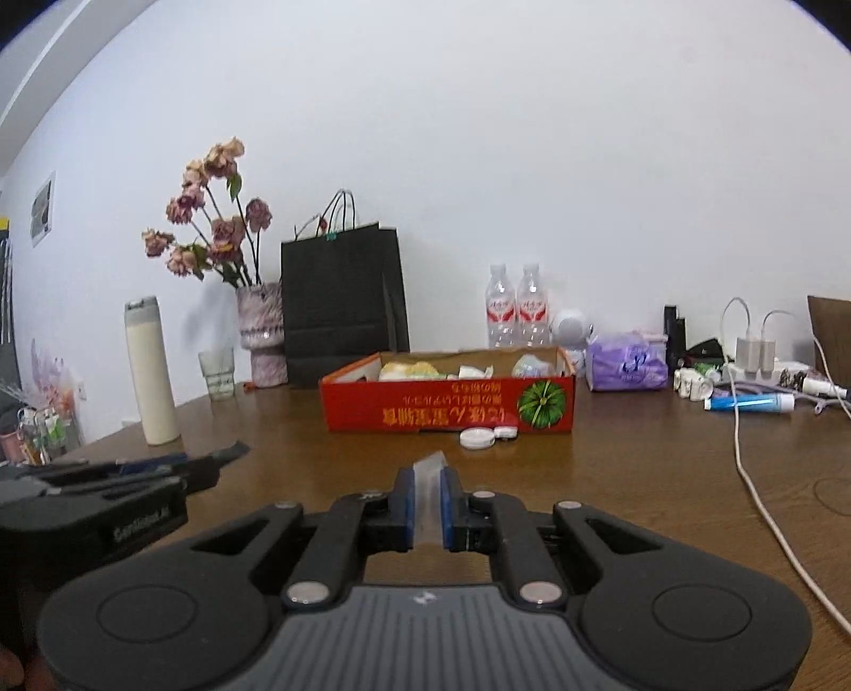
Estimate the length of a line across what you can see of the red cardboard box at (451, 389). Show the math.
True size: about 32.1 cm
Opposite edges: (320, 389), (574, 389)
Apparent size = 574 - 320 = 254 px
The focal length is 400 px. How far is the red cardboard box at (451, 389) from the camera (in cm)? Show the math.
Depth = focal length * true size / apparent size = 400 * 32.1 / 254 = 50.6 cm
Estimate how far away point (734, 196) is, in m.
0.603
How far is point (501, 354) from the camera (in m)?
0.664
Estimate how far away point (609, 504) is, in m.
0.288
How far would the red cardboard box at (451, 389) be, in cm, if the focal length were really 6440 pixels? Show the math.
Depth = focal length * true size / apparent size = 6440 * 32.1 / 254 = 813.9 cm
